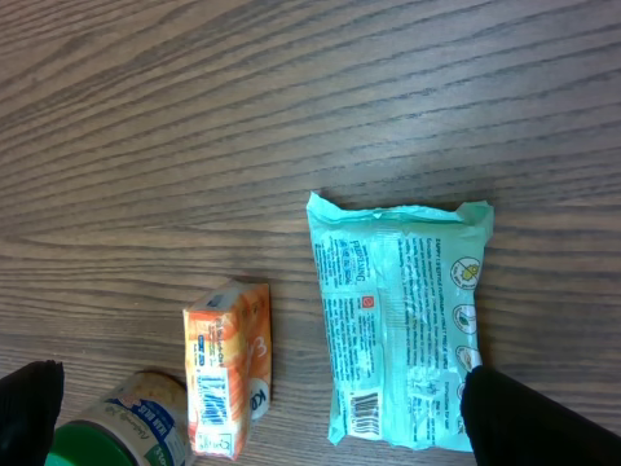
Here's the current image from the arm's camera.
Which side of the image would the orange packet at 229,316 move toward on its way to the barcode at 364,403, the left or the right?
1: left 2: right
2: right
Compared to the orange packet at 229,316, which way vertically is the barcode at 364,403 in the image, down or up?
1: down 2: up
1: down
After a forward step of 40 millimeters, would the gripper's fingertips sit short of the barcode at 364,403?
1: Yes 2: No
1: Yes
